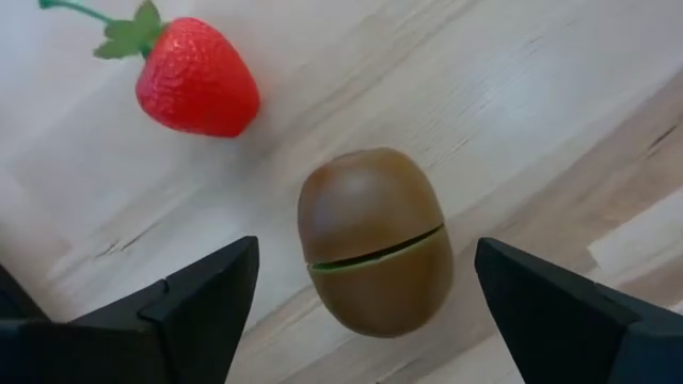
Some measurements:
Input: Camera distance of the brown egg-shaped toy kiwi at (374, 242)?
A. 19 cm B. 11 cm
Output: B. 11 cm
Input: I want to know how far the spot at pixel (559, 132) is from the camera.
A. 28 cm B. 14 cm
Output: B. 14 cm
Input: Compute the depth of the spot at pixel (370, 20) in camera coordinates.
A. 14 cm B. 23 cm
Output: A. 14 cm
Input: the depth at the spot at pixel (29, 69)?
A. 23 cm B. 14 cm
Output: B. 14 cm
